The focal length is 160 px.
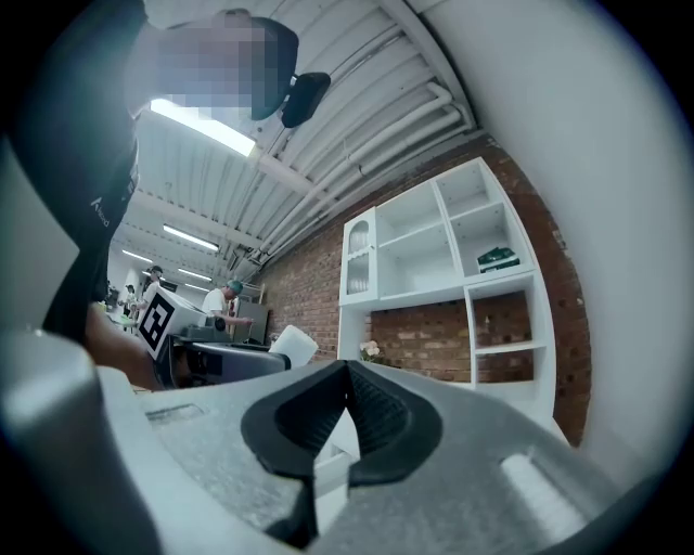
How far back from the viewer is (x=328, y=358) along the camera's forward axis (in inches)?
57.68

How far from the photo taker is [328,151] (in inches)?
65.28

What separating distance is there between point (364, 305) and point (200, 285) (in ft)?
18.787

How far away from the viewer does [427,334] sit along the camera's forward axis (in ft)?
3.027

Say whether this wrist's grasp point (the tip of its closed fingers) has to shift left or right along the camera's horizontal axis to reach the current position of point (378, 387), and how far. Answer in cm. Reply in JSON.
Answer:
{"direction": "right", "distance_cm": 2.3}

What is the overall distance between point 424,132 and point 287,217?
75.42 inches

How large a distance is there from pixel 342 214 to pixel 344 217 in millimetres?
101

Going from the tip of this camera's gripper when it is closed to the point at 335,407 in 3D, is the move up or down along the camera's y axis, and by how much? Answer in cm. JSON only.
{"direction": "down", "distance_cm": 3.0}

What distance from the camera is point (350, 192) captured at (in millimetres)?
1821

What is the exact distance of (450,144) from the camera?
3.786ft

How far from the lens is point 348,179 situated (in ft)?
5.286

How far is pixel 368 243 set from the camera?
106.0 cm

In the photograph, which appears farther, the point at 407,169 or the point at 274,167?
the point at 274,167

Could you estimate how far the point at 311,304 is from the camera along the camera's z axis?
1.941 m

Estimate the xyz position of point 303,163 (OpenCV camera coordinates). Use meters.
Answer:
(-0.575, -1.465, 1.843)

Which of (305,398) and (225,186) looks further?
(225,186)

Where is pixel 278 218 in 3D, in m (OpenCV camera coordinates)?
(-1.286, -1.066, 2.816)

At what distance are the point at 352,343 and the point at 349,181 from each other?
5.154 ft

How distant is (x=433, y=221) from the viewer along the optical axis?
1.045 metres

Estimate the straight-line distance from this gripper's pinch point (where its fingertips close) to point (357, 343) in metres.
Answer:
1.090

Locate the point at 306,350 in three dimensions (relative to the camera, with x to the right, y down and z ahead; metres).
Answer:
(-0.043, 0.079, 0.161)

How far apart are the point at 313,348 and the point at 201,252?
17.935ft

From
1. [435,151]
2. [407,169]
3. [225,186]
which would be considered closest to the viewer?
[435,151]

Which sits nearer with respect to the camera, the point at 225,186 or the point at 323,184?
the point at 323,184

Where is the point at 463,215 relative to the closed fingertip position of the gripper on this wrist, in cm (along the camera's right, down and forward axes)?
(56.4, -34.4, 55.6)

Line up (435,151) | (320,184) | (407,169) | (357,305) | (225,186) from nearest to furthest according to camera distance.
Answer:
(357,305) < (435,151) < (407,169) < (320,184) < (225,186)

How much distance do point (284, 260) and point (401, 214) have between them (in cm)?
248.0
